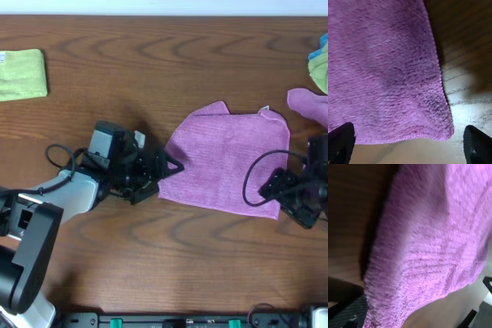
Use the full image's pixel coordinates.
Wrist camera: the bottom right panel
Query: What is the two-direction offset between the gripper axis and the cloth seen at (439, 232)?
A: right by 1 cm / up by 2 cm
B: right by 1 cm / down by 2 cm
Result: A
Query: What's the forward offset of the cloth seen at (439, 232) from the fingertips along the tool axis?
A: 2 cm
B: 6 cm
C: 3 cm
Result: B
